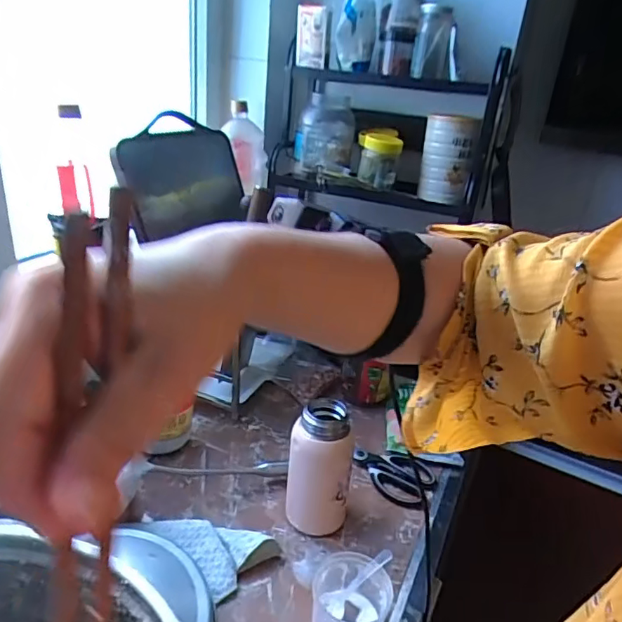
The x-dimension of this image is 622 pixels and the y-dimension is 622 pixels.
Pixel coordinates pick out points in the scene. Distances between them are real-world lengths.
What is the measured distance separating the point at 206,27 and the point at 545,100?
726 mm

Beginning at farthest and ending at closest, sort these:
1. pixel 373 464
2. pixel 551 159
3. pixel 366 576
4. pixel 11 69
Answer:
pixel 11 69
pixel 551 159
pixel 373 464
pixel 366 576

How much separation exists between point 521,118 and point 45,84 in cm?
130.4

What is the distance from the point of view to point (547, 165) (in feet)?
3.54

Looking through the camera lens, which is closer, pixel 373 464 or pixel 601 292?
pixel 601 292

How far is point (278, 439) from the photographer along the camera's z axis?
811mm

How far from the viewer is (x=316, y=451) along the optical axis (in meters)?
0.60

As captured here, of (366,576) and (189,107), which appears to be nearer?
(366,576)

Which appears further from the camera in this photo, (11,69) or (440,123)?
(11,69)

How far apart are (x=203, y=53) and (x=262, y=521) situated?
96.1 centimetres

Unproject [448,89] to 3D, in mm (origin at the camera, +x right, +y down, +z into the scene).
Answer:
(231, -371, 853)

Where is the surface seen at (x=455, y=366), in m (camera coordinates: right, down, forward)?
(0.090, 0.035, 0.315)

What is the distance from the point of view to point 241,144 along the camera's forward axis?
1.00 m

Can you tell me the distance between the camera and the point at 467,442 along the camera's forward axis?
1.243 feet

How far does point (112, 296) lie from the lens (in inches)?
6.03

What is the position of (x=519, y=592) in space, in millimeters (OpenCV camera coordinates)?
(532, 716, 1297)

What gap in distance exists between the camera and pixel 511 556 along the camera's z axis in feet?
4.30

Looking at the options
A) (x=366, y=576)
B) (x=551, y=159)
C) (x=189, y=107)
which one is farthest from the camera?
(x=189, y=107)

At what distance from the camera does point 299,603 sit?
57.0cm

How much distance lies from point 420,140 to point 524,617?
118.8 cm

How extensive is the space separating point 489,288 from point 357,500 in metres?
0.50

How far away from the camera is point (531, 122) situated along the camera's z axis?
3.377ft
